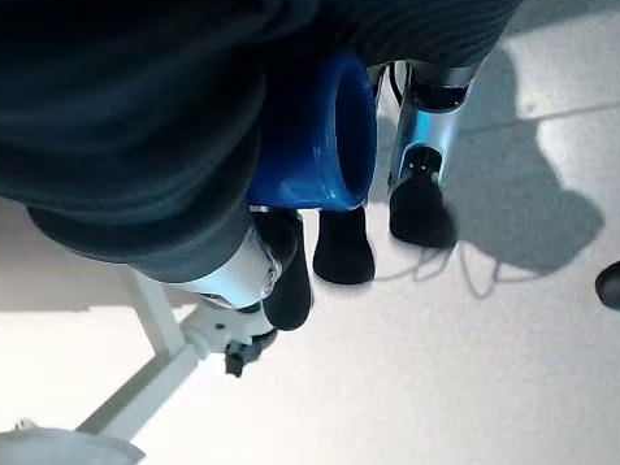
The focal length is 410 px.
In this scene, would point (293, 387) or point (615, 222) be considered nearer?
point (615, 222)

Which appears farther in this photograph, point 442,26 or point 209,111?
point 442,26

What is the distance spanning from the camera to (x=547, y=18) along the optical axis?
45.9 centimetres

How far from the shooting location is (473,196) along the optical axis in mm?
535

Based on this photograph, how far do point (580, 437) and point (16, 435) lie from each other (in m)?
0.706

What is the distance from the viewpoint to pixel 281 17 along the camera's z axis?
0.065m

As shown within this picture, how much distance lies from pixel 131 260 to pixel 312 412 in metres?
0.728

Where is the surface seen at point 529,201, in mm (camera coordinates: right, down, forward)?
(266, -35, 519)

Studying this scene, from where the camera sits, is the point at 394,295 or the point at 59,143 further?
the point at 394,295

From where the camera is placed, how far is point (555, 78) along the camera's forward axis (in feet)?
1.550

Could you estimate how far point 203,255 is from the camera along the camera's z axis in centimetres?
8.1

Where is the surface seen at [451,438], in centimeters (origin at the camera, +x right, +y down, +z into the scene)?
(23.4, 34.1, 65.6)

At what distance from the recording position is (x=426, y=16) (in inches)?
3.44

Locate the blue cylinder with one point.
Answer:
(317,131)

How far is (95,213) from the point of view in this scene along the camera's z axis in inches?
2.47

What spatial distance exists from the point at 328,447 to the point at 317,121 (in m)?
0.784

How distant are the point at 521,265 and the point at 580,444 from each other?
1.001ft

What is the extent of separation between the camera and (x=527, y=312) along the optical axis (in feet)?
1.843
